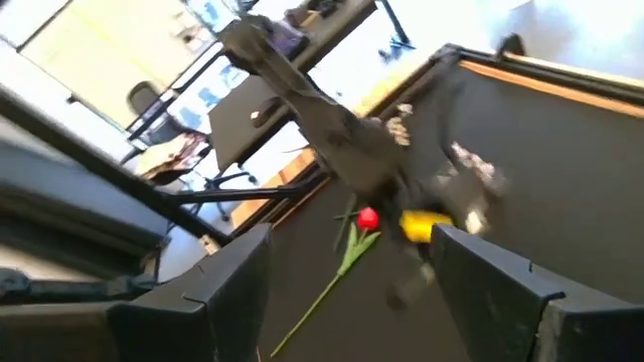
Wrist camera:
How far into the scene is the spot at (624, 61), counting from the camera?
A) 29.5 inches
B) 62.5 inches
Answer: B
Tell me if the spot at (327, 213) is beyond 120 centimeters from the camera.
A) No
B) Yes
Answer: A
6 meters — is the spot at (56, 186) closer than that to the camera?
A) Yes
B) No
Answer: A
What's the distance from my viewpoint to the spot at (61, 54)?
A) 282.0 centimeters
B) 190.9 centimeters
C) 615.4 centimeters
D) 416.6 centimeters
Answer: A
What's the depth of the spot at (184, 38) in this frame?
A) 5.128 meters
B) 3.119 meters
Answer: B
